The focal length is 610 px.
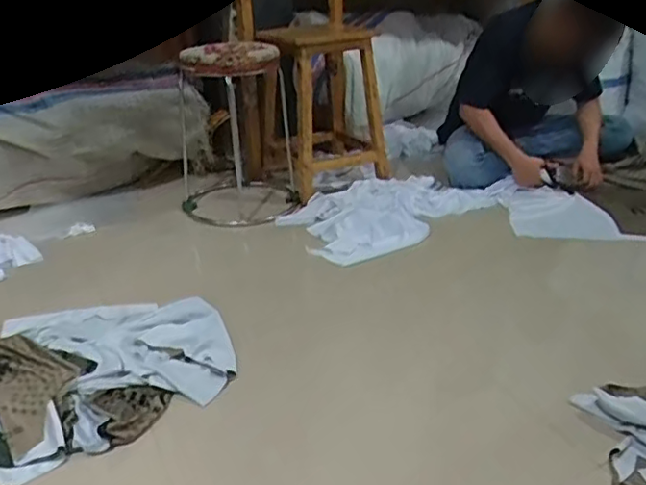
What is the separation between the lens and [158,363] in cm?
113.8

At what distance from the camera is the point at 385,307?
1.49 metres

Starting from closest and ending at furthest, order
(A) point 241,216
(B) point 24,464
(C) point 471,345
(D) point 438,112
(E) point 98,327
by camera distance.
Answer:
(B) point 24,464, (E) point 98,327, (C) point 471,345, (A) point 241,216, (D) point 438,112

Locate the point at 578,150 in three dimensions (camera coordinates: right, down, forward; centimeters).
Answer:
(68.0, -24.5, 163.1)

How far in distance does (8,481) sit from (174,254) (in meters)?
0.83

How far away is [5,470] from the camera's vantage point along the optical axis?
0.94 metres

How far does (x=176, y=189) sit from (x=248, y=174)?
22.4 cm

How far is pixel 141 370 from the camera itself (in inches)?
43.88

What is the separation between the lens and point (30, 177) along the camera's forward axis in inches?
65.45

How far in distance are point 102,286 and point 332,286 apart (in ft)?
1.91

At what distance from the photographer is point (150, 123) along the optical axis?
1.70 metres

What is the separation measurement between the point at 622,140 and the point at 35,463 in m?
1.54

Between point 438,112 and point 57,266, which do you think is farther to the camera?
point 438,112

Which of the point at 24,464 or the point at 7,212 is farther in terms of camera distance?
the point at 7,212

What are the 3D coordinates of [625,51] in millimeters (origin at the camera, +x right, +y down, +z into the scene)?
(803, -507, 1625)

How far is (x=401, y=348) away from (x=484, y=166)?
1.790 ft

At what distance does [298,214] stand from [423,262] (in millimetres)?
371

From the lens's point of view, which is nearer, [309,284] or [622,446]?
[622,446]

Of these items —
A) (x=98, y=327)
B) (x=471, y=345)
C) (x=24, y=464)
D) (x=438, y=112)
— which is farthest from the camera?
(x=438, y=112)

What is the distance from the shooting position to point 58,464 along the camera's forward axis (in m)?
0.94

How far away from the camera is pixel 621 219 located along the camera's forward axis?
154.3cm

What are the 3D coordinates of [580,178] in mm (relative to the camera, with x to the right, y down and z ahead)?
(667, -166, 1587)

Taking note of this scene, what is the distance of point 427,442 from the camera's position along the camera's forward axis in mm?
1264
